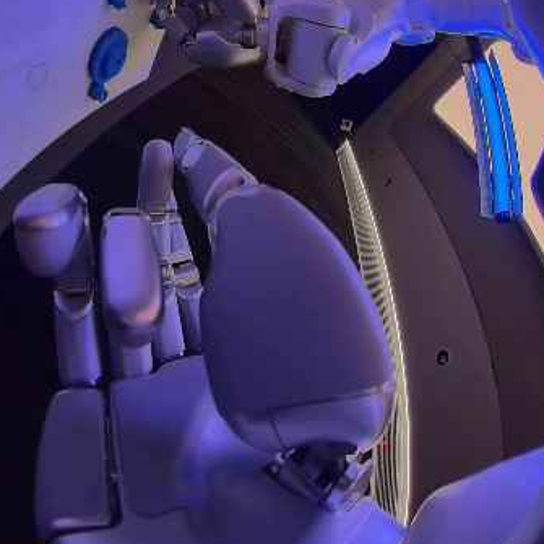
The straight-line distance between the surface at (117, 21) and the surface at (153, 23) is 76mm.
The camera is separated from the surface at (130, 73) by 233mm.
The surface at (103, 90) has a depth from the camera of 172mm.
Seen from the camera, the surface at (153, 23) lies at a depth of 186mm.
Straight-line distance, the surface at (336, 114) to the surface at (328, 203): 1478mm.
